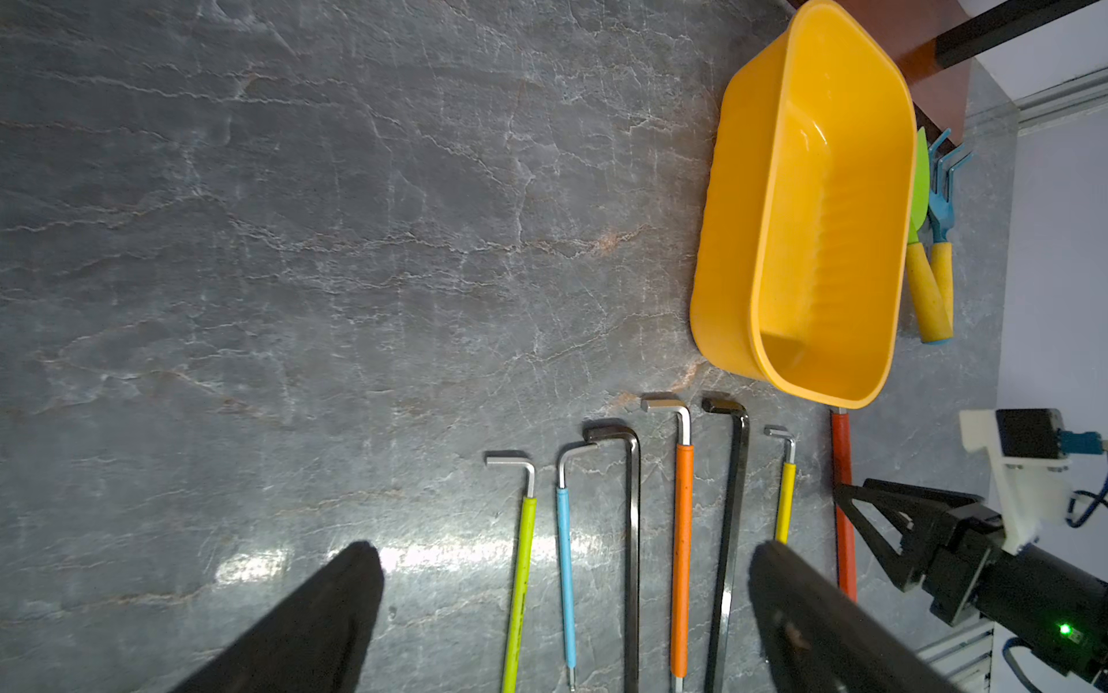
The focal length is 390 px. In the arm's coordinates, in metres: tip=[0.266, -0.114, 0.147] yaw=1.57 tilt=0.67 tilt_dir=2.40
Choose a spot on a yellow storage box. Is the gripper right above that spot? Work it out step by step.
Yellow storage box: pixel (813, 167)
Going straight down, the gripper lands at: (444, 442)
Error right in the image ~ 0.318 m
Error up in the image ~ 0.197 m
Image right, in the arm's axes = (cos(yaw), sin(yaw)) = (cos(1.57), sin(1.57)) = (0.001, 1.000)
Image up, in the arm's axes = (-sin(yaw), cos(yaw)) = (-1.000, 0.001)
Move = error right * image right + error up * image up = 0.318 * (0.001, 1.000) + 0.197 * (-1.000, 0.001) = (-0.197, 0.318) m
New position = tip + move = (0.266, -0.114) + (-0.197, 0.318) = (0.069, 0.204) m
Length of the move = sqrt((-0.197)**2 + 0.318**2) = 0.374 m
Lined up (within 0.02 m)? 0.374 >= 0.02, so no
